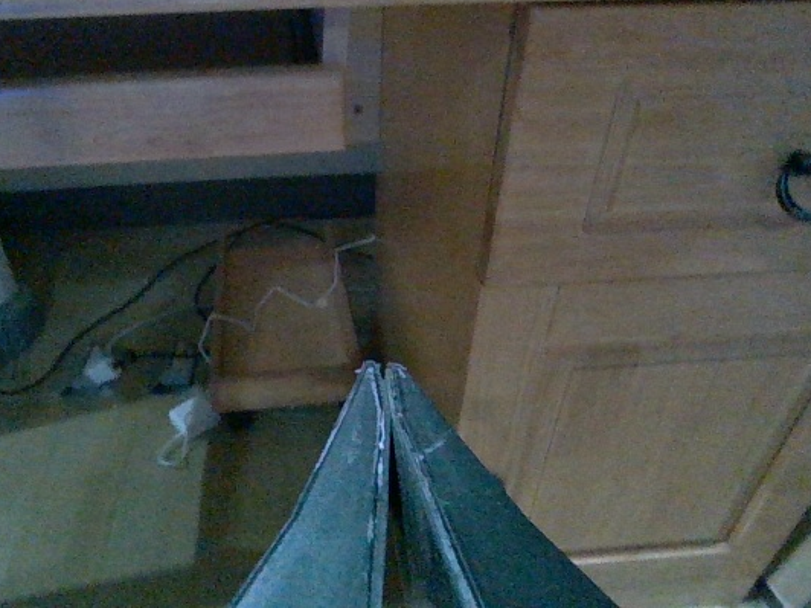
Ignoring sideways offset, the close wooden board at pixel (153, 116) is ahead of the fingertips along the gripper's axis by 0.247 m.
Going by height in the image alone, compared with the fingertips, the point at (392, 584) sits lower.
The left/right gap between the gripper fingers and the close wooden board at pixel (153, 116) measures 0.104 m left.
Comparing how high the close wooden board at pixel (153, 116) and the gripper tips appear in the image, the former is higher.
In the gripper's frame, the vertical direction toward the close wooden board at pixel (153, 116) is down.
